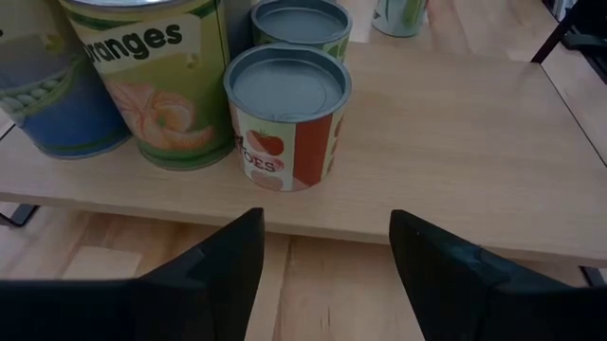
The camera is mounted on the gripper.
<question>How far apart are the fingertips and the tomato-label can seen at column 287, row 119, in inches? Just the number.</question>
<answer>2.4</answer>
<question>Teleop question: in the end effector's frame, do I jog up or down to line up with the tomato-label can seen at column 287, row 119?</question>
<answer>up</answer>
